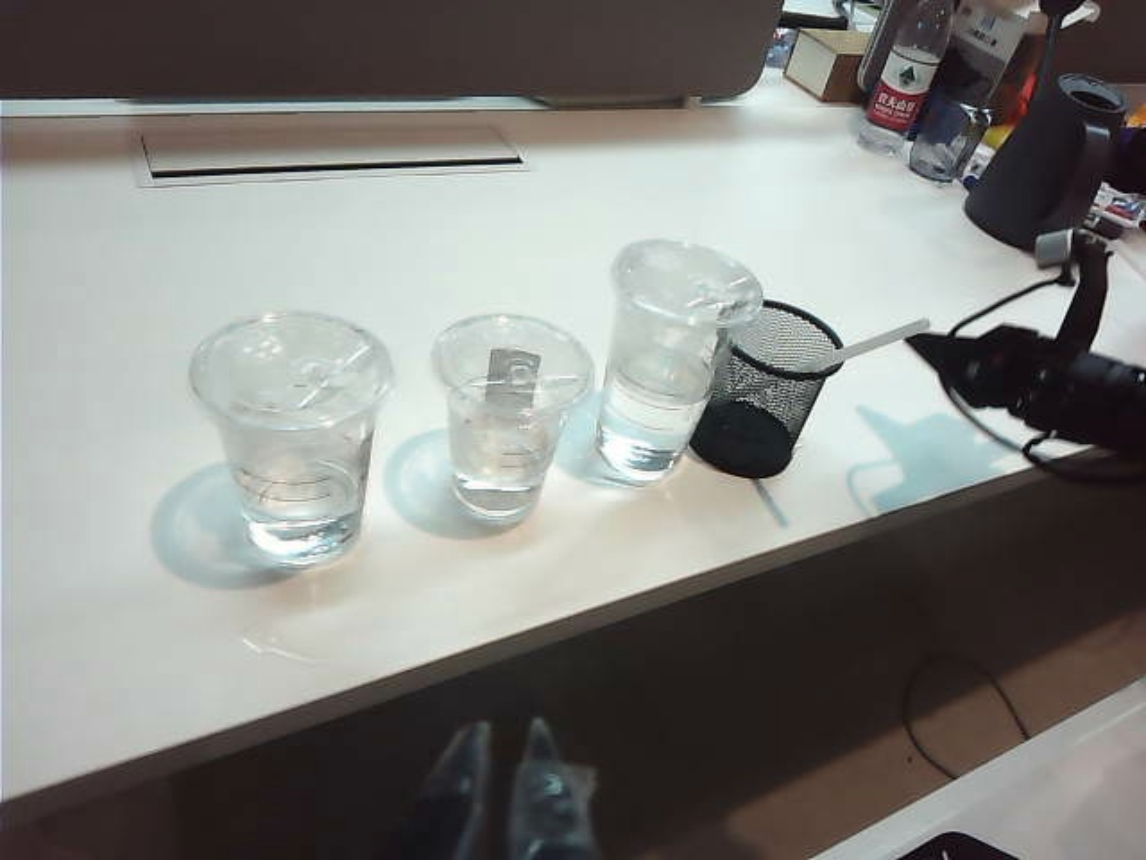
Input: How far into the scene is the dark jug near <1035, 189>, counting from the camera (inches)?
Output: The dark jug near <1035, 189> sits about 37.1 in away.
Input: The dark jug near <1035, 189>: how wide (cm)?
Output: I'd say 11.3 cm.
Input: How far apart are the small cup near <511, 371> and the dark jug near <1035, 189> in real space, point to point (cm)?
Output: It's about 77.3 cm.
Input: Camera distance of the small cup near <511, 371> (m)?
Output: Roughly 0.471 m from the viewpoint.
